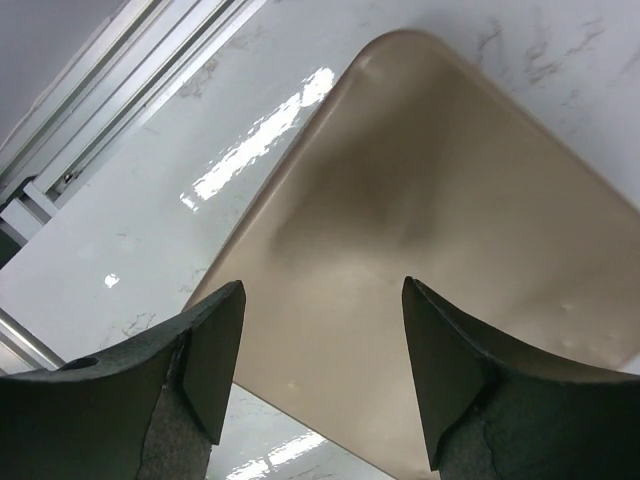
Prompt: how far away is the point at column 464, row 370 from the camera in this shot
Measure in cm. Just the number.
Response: 8.5

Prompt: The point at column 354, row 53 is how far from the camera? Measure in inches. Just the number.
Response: 7.9

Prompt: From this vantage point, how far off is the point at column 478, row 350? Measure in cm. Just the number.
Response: 8.2

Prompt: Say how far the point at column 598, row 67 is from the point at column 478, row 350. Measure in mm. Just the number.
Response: 188

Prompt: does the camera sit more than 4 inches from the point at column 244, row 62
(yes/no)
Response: Yes

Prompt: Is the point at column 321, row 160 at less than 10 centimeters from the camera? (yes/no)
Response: No

